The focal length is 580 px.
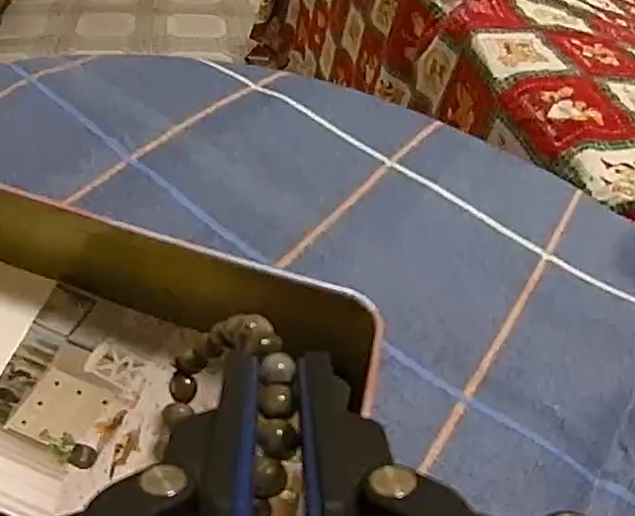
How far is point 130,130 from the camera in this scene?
266 millimetres

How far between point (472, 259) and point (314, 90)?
0.137 meters

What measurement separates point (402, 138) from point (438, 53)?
33.2cm

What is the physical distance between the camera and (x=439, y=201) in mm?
272

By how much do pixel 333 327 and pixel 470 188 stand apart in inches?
5.53

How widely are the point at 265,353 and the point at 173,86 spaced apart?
21.2cm

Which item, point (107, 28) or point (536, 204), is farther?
point (107, 28)

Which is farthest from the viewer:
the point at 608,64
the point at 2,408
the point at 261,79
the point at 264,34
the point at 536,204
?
the point at 264,34

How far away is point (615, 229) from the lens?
270mm

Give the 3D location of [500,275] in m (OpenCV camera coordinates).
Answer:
(0.081, 0.008, 0.246)

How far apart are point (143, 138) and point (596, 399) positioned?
0.234 meters

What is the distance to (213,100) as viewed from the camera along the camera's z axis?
11.58 inches

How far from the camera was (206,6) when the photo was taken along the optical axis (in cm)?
184.7

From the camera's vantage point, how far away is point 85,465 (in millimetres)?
158

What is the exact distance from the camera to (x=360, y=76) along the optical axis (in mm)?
817

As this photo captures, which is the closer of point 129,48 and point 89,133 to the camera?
point 89,133

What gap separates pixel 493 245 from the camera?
0.848ft

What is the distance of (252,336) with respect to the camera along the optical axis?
133mm

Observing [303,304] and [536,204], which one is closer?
[303,304]

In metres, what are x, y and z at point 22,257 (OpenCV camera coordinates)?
(-0.109, 0.001, 0.194)

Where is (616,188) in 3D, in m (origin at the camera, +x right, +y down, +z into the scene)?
(0.202, -0.044, 0.349)

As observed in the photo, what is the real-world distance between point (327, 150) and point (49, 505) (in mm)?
205

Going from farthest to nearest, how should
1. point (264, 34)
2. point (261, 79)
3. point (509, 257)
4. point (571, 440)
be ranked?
point (264, 34), point (261, 79), point (509, 257), point (571, 440)
